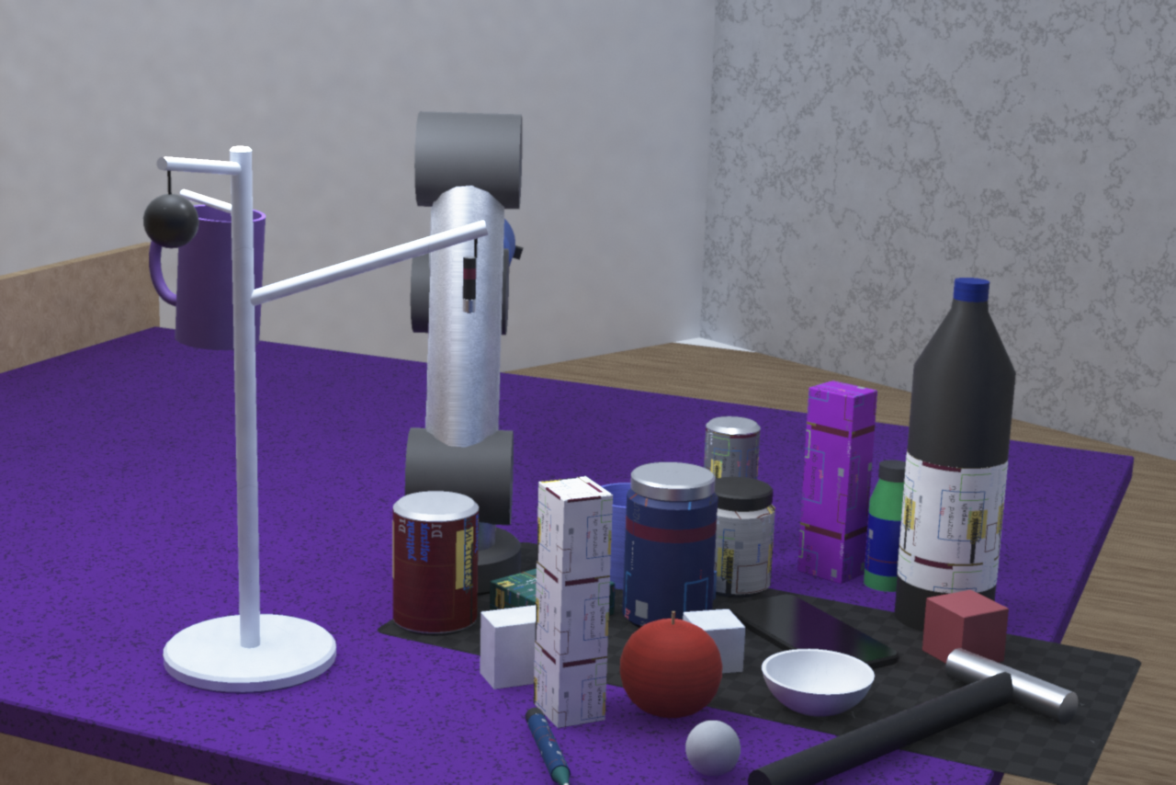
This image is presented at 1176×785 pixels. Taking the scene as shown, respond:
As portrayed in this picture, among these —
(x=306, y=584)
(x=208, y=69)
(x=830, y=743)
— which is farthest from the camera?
(x=208, y=69)

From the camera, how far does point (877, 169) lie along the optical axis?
224.81 inches

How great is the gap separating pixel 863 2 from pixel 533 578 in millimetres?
4424

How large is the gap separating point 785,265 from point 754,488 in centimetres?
451.0

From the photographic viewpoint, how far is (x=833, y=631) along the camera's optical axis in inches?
60.41

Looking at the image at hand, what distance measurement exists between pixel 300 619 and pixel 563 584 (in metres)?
0.302

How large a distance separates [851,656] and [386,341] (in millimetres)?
4172

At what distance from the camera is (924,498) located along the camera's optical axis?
5.039 feet

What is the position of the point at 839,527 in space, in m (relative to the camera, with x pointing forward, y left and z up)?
(1.661, -0.238, -0.127)

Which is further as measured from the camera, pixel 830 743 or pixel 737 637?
pixel 737 637

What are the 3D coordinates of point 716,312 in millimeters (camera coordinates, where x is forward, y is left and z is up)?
(6358, -464, 291)

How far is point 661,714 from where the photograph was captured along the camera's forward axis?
1.352m

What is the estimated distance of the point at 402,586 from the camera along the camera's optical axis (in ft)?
4.965

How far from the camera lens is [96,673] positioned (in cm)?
142.2

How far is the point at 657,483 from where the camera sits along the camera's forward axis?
1.510 meters

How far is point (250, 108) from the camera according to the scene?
5.001 m

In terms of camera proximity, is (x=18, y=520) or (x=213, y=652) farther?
(x=18, y=520)
